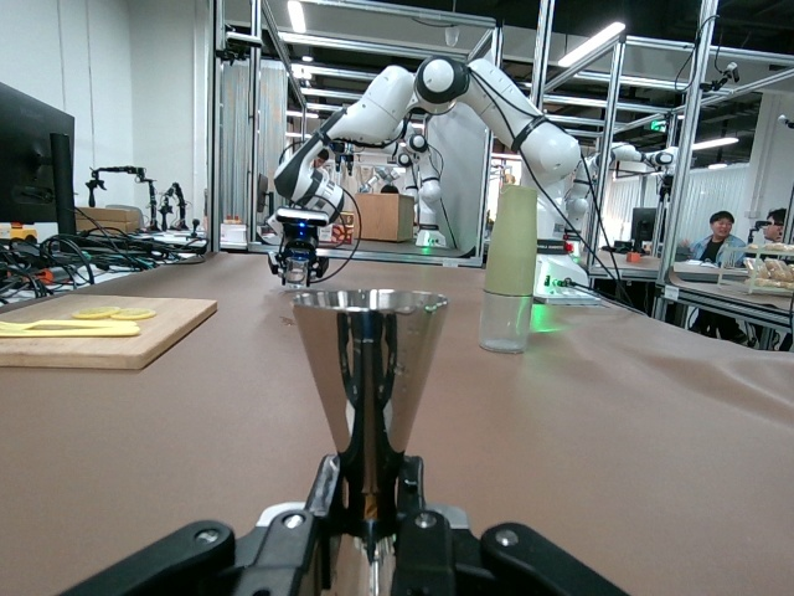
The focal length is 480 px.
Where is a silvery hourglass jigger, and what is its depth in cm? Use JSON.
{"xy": [367, 354], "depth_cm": 12.3}
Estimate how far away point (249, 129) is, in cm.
240.9
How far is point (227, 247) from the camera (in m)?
2.394
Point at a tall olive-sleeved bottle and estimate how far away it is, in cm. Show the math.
Location: (508, 267)
Opposite edges: (501, 351), (519, 186)
Size in the image = √((519 − 501)² + (351 − 186)²) = 166 px
Real size ≈ 23.3 cm
Distance = focal length × real size / size in the image = 480 × 23.3 / 166 = 67.4 cm
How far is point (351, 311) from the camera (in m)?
0.120
